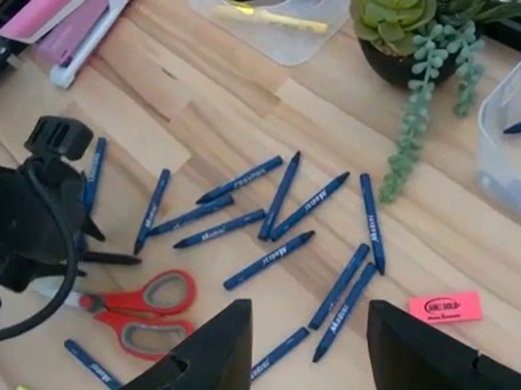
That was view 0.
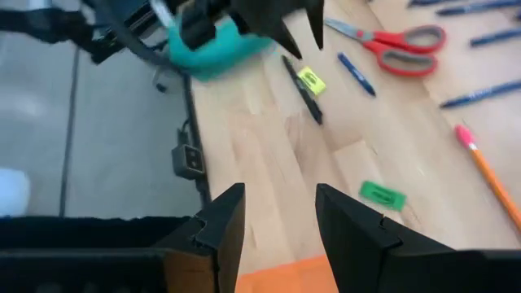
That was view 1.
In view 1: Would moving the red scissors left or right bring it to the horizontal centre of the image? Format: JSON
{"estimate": "left"}
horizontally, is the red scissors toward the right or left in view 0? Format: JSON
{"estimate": "left"}
